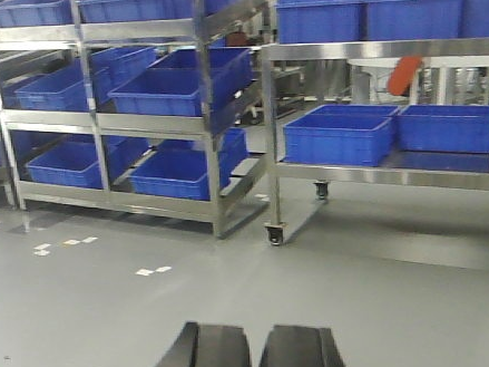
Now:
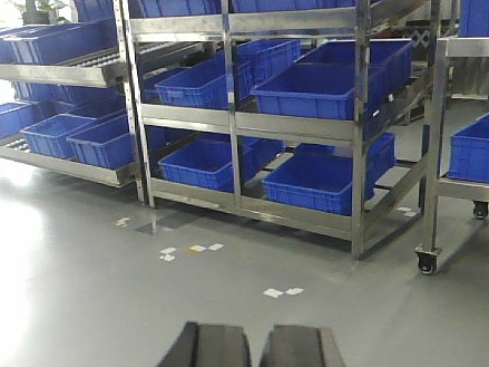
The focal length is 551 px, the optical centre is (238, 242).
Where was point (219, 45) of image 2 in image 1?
[77, 52]
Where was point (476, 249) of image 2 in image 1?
[318, 222]
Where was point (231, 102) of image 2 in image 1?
[91, 104]
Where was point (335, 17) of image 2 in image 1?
[175, 26]
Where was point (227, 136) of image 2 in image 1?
[91, 136]
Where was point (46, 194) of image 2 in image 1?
out of view
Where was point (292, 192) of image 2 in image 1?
[156, 184]
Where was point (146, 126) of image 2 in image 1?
[10, 131]
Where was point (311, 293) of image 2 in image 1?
[178, 270]
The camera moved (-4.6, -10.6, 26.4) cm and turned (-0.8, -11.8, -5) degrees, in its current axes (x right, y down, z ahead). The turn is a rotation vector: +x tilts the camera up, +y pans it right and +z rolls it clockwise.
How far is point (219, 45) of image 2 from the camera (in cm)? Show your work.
In image 1: (77, 52)
Lens distortion: small
Without the rotation = (77, 52) rotated by (0.8, 11.8, 5) degrees = (211, 42)
Shift in x = 211 - 219 = -8 px, too small to triangulate
Depth by eye ≈ 317.4 cm
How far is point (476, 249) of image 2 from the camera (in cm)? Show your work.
In image 1: (318, 222)
Lens distortion: small
Without the rotation = (318, 222) rotated by (0.8, 11.8, 5) degrees = (441, 226)
Shift in x = 441 - 476 = -35 px
Pixels from centre = 441 - 238 = 203 px
Depth = (focal length * move right - pixels from centre * move ahead) / shift = (551 * (-4.6) - 203 * 26.4) / (-35) = (-2534.6 - 5359.2) / (-35) = -7893.8 / (-35) = 225.5 cm
